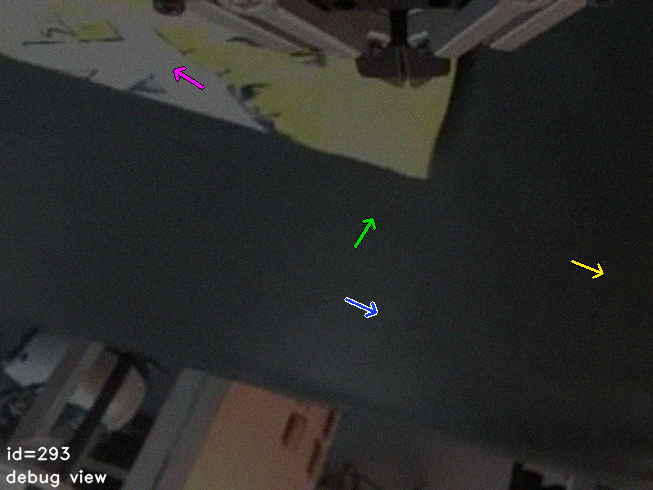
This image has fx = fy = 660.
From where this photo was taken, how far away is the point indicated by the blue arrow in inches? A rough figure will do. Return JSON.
{"estimate_in": 18}
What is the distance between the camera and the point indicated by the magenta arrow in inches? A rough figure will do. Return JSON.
{"estimate_in": 12}
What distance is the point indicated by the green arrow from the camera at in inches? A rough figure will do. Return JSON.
{"estimate_in": 15}
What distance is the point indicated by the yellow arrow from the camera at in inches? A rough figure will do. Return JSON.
{"estimate_in": 13}
